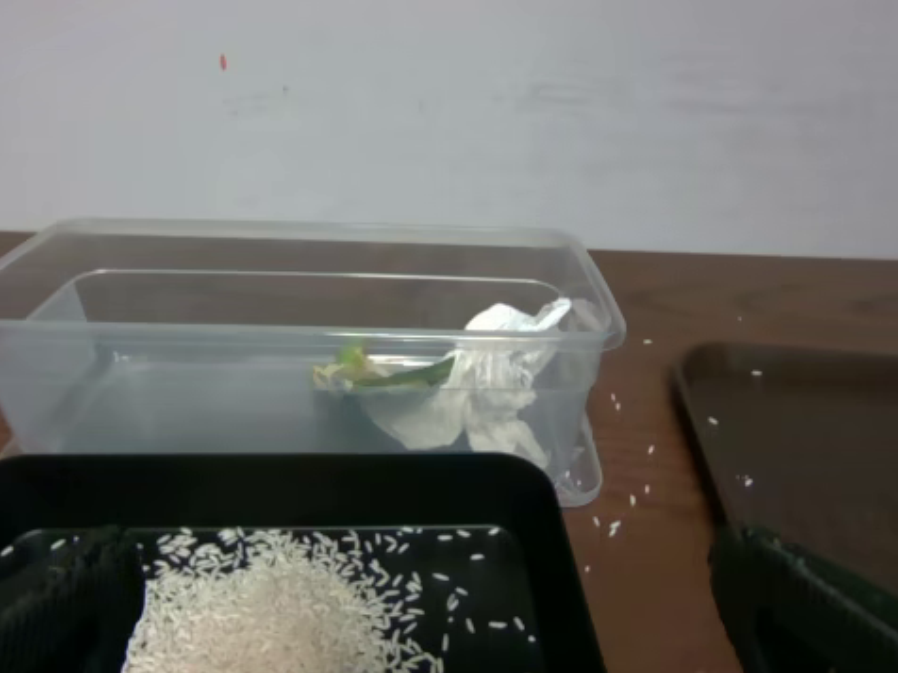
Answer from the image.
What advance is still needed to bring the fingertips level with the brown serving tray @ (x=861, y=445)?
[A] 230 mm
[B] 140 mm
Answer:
A
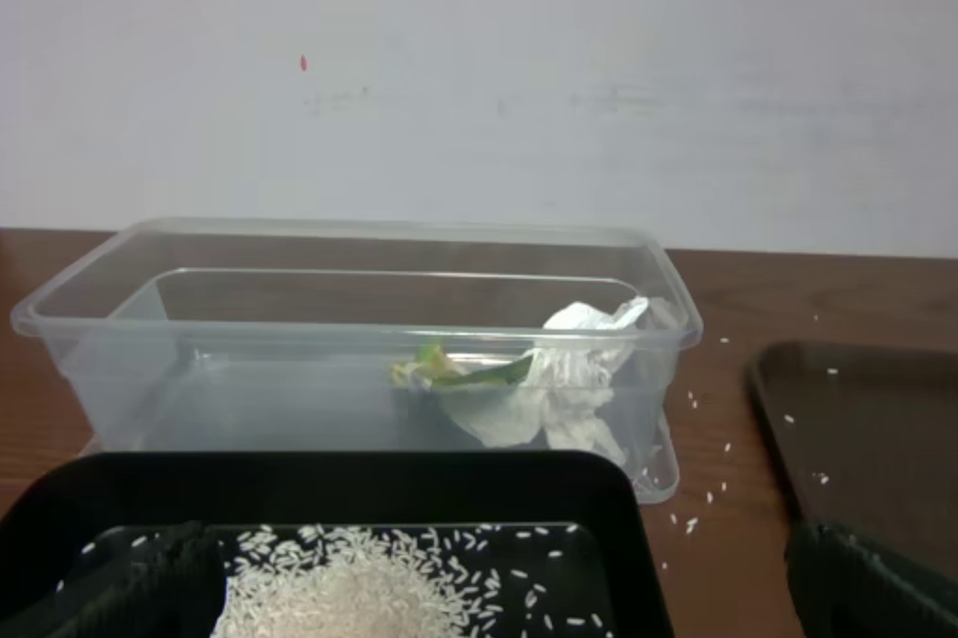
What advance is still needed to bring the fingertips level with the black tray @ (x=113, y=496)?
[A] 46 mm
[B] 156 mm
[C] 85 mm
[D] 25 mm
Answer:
B
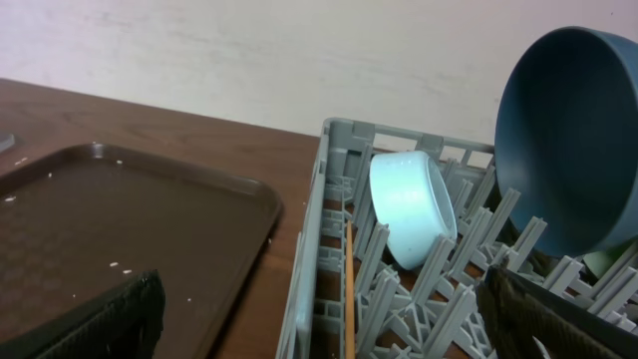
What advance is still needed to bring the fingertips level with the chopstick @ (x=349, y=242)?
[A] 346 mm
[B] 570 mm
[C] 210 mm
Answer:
C
